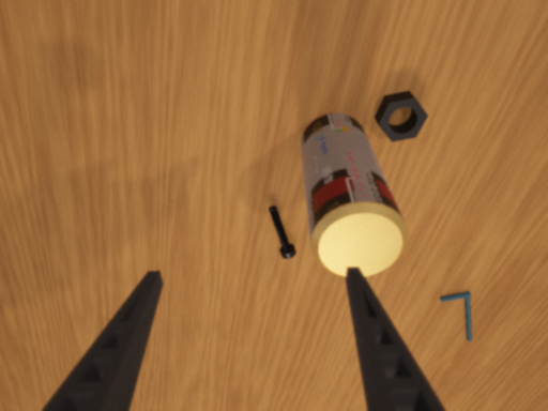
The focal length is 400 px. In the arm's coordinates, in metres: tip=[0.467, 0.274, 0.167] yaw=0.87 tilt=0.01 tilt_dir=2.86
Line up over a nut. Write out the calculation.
Nut: pixel (406, 126)
Spot straight below the gripper: (268, 79)
Error right in the picture: about 0.106 m
Error up in the picture: about -0.037 m
Picture right, in the arm's axes = (cos(yaw), sin(yaw)) = (cos(0.87), sin(0.87)) = (0.645, 0.764)
Picture up, in the arm's axes = (-sin(yaw), cos(yaw)) = (-0.764, 0.645)
Move = error right * picture right + error up * picture up = 0.106 * (0.645, 0.764) + (-0.037) * (-0.764, 0.645) = (0.097, 0.057) m
Goal = tip + move = (0.467, 0.274) + (0.097, 0.057) = (0.564, 0.331) m
Length of the move = sqrt(0.097^2 + 0.057^2) = 0.113 m
Lined up already (within 0.02 m)? 0.113 >= 0.02, so no
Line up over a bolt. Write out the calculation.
Bolt: pixel (282, 234)
Spot straight below the gripper: (268, 79)
Error right in the picture: about 0.007 m
Error up in the picture: about -0.140 m
Picture right, in the arm's axes = (cos(yaw), sin(yaw)) = (cos(0.87), sin(0.87)) = (0.645, 0.764)
Picture up, in the arm's axes = (-sin(yaw), cos(yaw)) = (-0.764, 0.645)
Move = error right * picture right + error up * picture up = 0.007 * (0.645, 0.764) + (-0.140) * (-0.764, 0.645) = (0.111, -0.085) m
Goal = tip + move = (0.467, 0.274) + (0.111, -0.085) = (0.578, 0.189) m
Length of the move = sqrt(0.111^2 + (-0.085)^2) = 0.140 m
Lined up already (within 0.02 m)? 0.140 >= 0.02, so no
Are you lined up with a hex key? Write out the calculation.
Hex key: pixel (467, 309)
Spot straight below the gripper: (268, 79)
Error right in the picture: about 0.205 m
Error up in the picture: about -0.254 m
Picture right, in the arm's axes = (cos(yaw), sin(yaw)) = (cos(0.87), sin(0.87)) = (0.645, 0.764)
Picture up, in the arm's axes = (-sin(yaw), cos(yaw)) = (-0.764, 0.645)
Move = error right * picture right + error up * picture up = 0.205 * (0.645, 0.764) + (-0.254) * (-0.764, 0.645) = (0.326, -0.007) m
Goal = tip + move = (0.467, 0.274) + (0.326, -0.007) = (0.793, 0.267) m
Length of the move = sqrt(0.326^2 + (-0.007)^2) = 0.326 m
Lined up (within 0.02 m)? 0.326 >= 0.02, so no
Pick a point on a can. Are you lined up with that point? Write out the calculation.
Can: pixel (348, 199)
Spot straight below the gripper: (268, 79)
Error right in the picture: about 0.044 m
Error up in the picture: about -0.027 m
Picture right, in the arm's axes = (cos(yaw), sin(yaw)) = (cos(0.87), sin(0.87)) = (0.645, 0.764)
Picture up, in the arm's axes = (-sin(yaw), cos(yaw)) = (-0.764, 0.645)
Move = error right * picture right + error up * picture up = 0.044 * (0.645, 0.764) + (-0.027) * (-0.764, 0.645) = (0.049, 0.016) m
Goal = tip + move = (0.467, 0.274) + (0.049, 0.016) = (0.516, 0.290) m
Length of the move = sqrt(0.049^2 + 0.016^2) = 0.052 m
Lined up (within 0.02 m)? 0.052 >= 0.02, so no
